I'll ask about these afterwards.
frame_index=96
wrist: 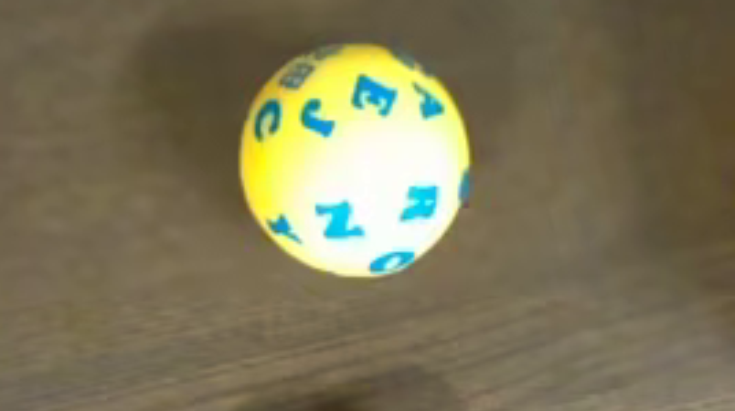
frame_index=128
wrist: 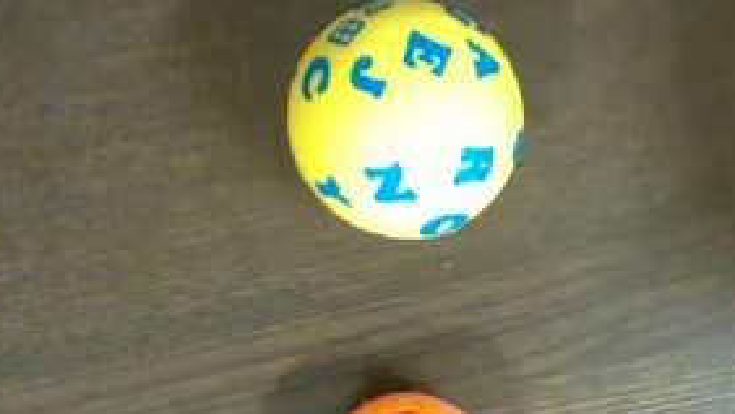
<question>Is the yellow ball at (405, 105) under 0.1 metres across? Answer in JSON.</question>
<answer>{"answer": true}</answer>
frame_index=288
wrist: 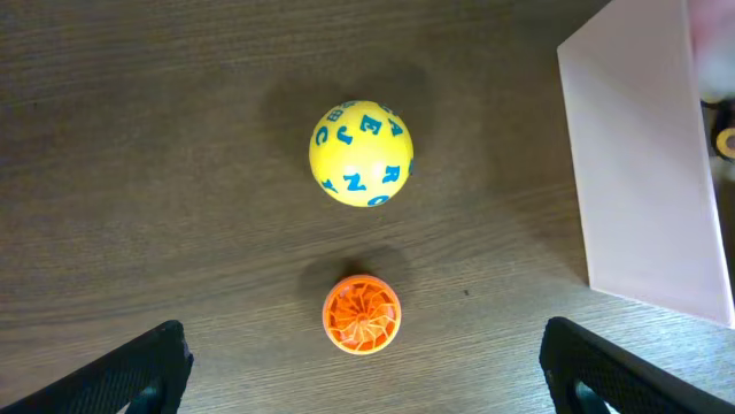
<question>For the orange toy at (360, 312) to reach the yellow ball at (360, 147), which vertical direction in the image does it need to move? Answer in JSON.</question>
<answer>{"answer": "up"}</answer>
